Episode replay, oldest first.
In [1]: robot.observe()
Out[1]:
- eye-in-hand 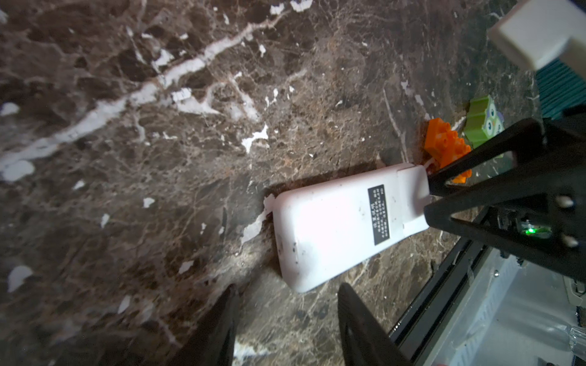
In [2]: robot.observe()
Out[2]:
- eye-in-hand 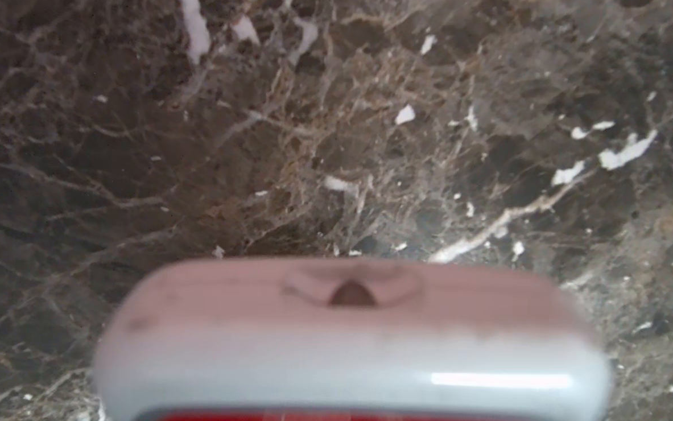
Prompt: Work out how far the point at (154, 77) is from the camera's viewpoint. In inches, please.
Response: The depth is 4.4 in.

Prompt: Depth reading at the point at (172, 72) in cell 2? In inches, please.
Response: The depth is 4.4 in.

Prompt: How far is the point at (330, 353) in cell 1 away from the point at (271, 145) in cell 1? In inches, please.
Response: roughly 5.5 in

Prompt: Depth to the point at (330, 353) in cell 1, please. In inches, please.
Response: Looks like 5.6 in.

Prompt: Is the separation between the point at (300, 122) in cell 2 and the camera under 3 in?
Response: No.

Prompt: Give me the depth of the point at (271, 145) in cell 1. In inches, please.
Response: 4.9 in or so.

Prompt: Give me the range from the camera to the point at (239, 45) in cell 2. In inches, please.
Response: I'd say 4.5 in.

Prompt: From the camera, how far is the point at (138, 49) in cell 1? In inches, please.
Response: Around 3.7 in.

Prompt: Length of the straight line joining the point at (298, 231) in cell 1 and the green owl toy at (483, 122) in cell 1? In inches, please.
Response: Around 10.6 in, point to point.

